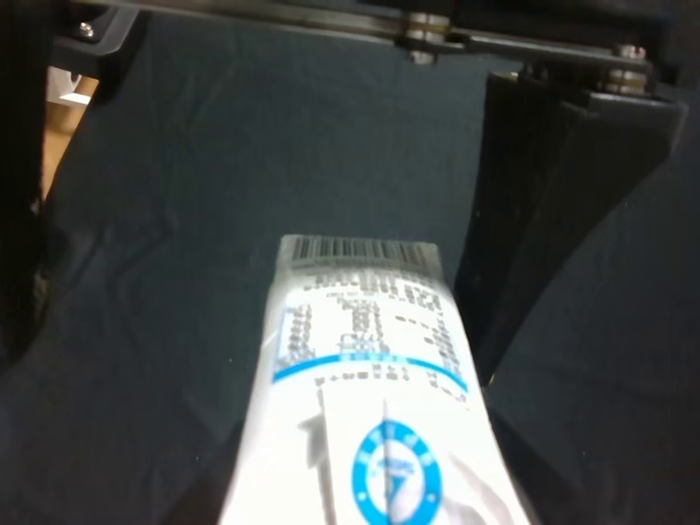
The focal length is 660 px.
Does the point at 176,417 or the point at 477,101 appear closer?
the point at 176,417

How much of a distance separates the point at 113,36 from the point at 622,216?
1.336ft

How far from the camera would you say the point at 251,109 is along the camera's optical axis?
1.616 ft

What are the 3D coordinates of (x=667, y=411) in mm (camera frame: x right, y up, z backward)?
(217, -99, -452)

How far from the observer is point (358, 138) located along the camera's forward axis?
49.7cm

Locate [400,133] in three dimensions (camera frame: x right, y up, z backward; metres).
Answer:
(0.041, 0.102, -0.506)

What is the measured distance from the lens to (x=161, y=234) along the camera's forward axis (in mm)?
435

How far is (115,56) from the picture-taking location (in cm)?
47.6

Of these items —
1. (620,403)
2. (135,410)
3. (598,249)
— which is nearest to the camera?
(135,410)

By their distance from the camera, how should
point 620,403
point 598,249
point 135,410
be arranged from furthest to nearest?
point 598,249, point 620,403, point 135,410

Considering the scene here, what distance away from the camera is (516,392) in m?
0.433

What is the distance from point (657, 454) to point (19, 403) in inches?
15.68

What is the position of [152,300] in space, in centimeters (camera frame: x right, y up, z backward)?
(-12.2, -2.1, -41.6)

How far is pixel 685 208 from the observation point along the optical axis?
0.541 metres

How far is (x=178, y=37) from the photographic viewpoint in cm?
50.9

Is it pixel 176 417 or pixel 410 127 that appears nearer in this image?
pixel 176 417

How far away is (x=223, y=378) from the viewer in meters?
0.405

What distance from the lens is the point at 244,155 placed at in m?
0.473

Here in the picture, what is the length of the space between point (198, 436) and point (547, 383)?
8.94 inches

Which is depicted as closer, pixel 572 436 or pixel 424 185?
pixel 572 436

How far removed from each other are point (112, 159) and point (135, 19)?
116 millimetres

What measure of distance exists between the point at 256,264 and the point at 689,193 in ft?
1.204

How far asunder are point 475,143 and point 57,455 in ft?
1.182
